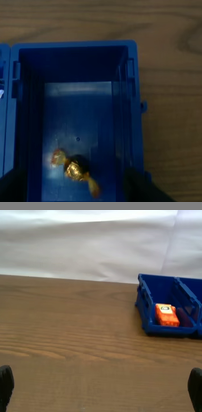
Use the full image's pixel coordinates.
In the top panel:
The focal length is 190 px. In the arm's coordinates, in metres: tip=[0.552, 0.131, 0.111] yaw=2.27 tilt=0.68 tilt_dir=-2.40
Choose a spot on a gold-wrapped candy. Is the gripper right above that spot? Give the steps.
Gold-wrapped candy: at (78, 167)
Going straight down, the gripper lands at: (81, 155)
Gap right in the image ≈ -0.003 m
Gap up in the image ≈ -0.012 m
Image right, in the arm's axes = (cos(yaw), sin(yaw)) = (cos(2.27), sin(2.27)) = (-0.644, 0.765)
Image up, in the arm's axes = (-sin(yaw), cos(yaw)) = (-0.765, -0.644)
Move = gap right × image right + gap up × image up = -0.003 × (-0.644, 0.765) + (-0.012) × (-0.765, -0.644) = (0.011, 0.005) m
Goal = tip + move = (0.552, 0.131) + (0.011, 0.005) = (0.563, 0.136) m
Length of the move = √(0.011² + 0.005²) = 0.012 m
Lined up (within 0.02 m)? 0.012 < 0.02, so yes
